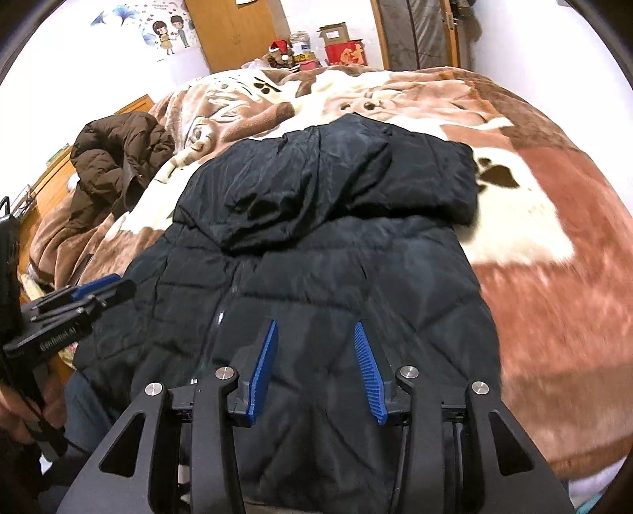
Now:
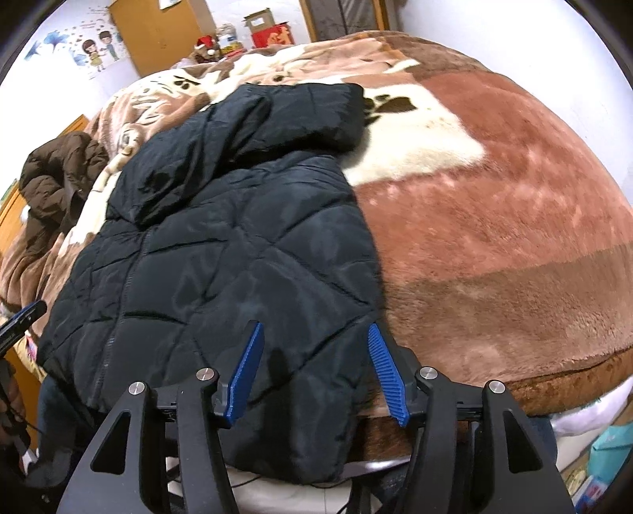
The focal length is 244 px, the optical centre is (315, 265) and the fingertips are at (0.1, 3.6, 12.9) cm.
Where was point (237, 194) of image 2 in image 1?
[361, 254]
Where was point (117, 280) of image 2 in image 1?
[200, 313]
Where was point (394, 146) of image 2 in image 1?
[502, 228]
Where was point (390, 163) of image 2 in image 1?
[498, 247]
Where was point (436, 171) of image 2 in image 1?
[533, 263]
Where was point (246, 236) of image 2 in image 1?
[382, 313]
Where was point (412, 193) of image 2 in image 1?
[516, 287]
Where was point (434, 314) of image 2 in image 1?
[520, 404]
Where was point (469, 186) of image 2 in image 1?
[558, 287]
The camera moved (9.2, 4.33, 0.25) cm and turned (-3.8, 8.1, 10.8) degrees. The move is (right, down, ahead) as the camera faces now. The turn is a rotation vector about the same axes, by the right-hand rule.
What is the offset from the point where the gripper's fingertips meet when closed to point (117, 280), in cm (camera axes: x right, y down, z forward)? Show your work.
Same point in image 1: (200, 313)
Lens distortion: too large to triangulate
Depth ≈ 22.4 cm
Right of the camera ≈ -24.0 cm
Down from the camera ≈ 1.9 cm
From the fingertips = (right, down, depth) - fingertips = (-24.0, 1.9, 22.4) - (0.1, 3.6, 12.9) = (-24.1, -1.7, 9.5) cm
Is that point where the fingertips would close? no
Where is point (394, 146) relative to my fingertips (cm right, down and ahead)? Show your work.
Same point in image 1: (502, 228)
Lens distortion: too large to triangulate
Depth ≈ 27.2 cm
Right of the camera ≈ 10.1 cm
Down from the camera ≈ -15.2 cm
From the fingertips = (right, down, depth) - fingertips = (10.1, -15.2, 27.2) - (0.1, 3.6, 12.9) = (10.0, -18.8, 14.3) cm
Is that point where the fingertips would close? no
